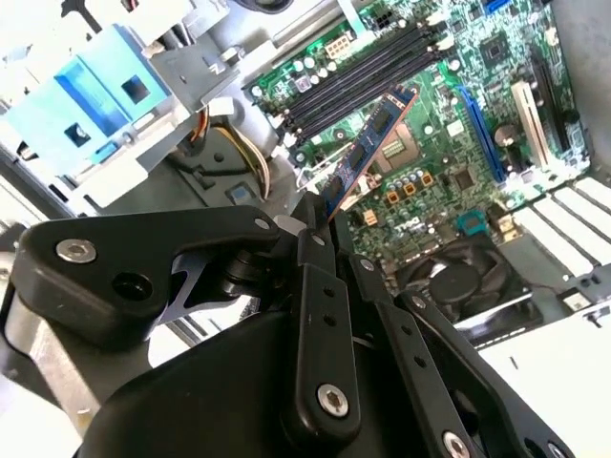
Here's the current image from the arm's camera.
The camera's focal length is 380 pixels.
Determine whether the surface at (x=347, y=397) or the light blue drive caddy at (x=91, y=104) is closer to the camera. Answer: the surface at (x=347, y=397)
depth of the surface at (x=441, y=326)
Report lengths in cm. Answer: 10.8 cm
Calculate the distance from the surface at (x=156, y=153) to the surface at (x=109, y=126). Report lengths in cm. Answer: 4.2 cm
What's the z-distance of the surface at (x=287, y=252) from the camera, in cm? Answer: 11.0 cm
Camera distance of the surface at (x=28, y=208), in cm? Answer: 22.0 cm
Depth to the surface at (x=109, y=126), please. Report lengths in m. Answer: 0.202 m
